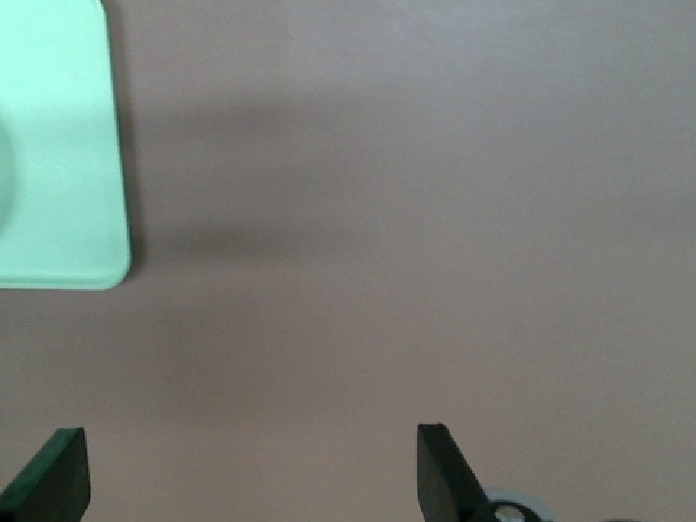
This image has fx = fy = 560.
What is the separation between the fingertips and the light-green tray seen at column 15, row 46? about 426 mm
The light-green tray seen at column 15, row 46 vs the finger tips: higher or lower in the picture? higher
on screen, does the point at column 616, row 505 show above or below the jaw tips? below
